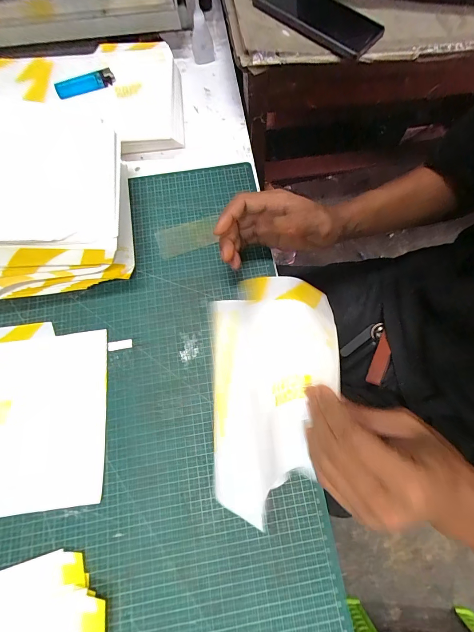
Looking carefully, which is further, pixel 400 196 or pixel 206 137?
pixel 206 137

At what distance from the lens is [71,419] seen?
0.338 m

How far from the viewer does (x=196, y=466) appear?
0.314 meters

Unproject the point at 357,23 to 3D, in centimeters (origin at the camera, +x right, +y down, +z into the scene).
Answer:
(16.5, -40.0, 39.2)

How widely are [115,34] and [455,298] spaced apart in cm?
67.9

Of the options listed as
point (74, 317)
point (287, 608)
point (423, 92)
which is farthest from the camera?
point (423, 92)

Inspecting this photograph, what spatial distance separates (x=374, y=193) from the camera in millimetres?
334

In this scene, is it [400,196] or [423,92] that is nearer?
[400,196]

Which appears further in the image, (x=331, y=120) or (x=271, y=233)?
(x=331, y=120)

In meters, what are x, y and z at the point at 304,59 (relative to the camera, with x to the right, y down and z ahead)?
(0.087, -0.329, 0.373)

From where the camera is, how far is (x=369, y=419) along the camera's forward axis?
0.739 ft

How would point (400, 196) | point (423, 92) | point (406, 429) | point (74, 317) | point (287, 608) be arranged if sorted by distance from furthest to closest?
point (423, 92) > point (74, 317) > point (400, 196) > point (287, 608) > point (406, 429)

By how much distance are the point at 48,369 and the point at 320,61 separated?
0.507 m

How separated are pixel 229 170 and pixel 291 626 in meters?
0.506

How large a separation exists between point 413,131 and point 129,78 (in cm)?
48.0

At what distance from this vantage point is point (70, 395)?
347 millimetres

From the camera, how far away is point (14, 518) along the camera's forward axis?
313 mm

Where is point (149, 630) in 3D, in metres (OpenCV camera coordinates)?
(-0.075, 0.272, 0.277)

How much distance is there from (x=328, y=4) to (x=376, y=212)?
0.329m

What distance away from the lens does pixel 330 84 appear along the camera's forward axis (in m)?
0.414

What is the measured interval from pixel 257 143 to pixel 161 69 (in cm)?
17.4

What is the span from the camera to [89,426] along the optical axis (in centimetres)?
33.4

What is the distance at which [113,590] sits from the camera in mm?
287
